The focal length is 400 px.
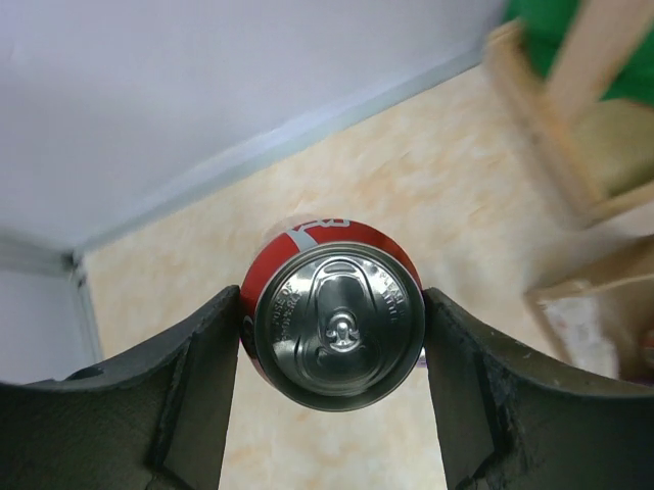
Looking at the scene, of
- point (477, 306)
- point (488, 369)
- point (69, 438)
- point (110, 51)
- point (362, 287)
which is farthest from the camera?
point (477, 306)

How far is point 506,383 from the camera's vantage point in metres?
0.071

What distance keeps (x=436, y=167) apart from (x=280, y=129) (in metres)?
0.207

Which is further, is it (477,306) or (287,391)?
(477,306)

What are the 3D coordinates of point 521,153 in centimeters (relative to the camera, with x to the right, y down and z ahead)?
(21.7, -10.5, 45.4)

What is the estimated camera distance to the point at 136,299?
21.35 inches

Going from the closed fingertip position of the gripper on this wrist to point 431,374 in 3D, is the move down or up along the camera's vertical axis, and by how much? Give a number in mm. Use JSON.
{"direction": "down", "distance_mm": 22}

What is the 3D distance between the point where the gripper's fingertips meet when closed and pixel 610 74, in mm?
317

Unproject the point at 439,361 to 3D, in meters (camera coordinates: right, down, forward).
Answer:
(0.031, 0.034, 0.116)

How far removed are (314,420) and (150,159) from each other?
0.371m

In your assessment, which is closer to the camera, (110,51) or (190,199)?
(110,51)

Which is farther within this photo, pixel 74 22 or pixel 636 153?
pixel 636 153

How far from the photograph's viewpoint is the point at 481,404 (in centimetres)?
8.4

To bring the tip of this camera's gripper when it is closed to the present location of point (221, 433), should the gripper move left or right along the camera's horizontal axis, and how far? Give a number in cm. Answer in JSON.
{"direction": "left", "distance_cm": 3.3}

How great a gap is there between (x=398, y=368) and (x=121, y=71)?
0.378m

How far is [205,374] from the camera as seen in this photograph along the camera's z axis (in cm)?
10.1

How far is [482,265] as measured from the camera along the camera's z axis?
17.39 inches

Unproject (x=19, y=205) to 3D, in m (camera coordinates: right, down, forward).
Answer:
(-0.384, -0.049, 0.485)

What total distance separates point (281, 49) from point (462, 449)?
1.348 feet

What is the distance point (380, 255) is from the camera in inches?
4.86

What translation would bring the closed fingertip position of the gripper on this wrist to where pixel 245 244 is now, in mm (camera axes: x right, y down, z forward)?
(-113, -20, 368)

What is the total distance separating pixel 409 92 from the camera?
0.501 m

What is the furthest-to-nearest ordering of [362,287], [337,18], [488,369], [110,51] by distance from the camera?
1. [337,18]
2. [110,51]
3. [362,287]
4. [488,369]

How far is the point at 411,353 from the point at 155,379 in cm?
8.1

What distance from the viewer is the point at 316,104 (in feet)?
1.669

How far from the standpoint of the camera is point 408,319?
5.00 inches
